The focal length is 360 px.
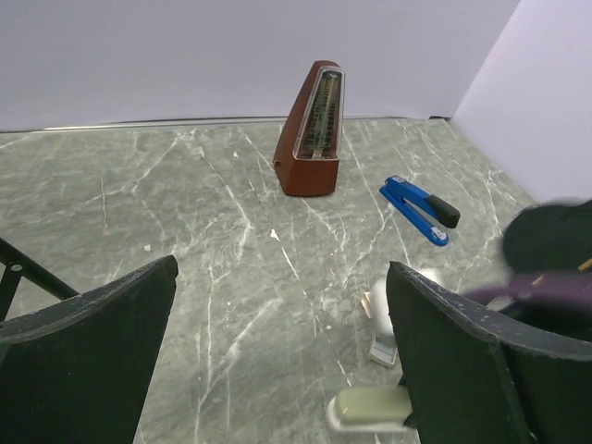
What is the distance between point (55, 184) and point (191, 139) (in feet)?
0.767

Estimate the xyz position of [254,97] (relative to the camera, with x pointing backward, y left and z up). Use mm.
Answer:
(-739, 82, 259)

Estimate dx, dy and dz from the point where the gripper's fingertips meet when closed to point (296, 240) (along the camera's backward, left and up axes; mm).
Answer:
(-394, -8, -7)

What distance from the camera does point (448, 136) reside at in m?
0.893

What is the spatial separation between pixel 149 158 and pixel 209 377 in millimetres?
380

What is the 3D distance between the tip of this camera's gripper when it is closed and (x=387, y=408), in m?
0.249

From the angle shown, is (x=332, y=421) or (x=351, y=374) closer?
(x=332, y=421)

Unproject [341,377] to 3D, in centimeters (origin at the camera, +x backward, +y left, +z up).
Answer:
(-41.3, -5.4, -17.6)

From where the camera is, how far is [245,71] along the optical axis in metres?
0.693

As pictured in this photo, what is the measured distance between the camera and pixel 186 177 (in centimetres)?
58.9

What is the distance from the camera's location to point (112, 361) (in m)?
0.100

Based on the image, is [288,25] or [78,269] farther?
[288,25]

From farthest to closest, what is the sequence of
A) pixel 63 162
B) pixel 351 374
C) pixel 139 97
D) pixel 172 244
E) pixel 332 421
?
pixel 139 97 > pixel 63 162 > pixel 172 244 > pixel 351 374 > pixel 332 421

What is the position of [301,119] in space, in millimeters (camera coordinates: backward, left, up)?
(-552, -10, 159)

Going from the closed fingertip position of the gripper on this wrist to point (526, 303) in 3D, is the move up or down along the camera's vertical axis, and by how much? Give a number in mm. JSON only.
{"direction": "down", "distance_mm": 34}

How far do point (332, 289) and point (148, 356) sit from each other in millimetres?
390

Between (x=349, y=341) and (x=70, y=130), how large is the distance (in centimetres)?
56.1

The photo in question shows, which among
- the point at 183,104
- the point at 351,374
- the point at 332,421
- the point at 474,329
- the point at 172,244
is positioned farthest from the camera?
the point at 183,104

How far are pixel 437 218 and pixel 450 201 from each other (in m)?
0.139

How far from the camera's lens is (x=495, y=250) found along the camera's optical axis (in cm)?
62.9

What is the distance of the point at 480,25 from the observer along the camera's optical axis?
802mm

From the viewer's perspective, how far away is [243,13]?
613 millimetres

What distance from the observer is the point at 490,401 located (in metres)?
0.068

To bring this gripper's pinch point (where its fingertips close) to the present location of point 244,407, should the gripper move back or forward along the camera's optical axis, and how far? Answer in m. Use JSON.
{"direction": "forward", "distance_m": 0.221}

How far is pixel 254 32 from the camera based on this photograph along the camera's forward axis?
0.645 meters

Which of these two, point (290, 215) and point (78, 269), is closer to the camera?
point (78, 269)

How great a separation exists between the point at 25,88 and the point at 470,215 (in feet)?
2.601
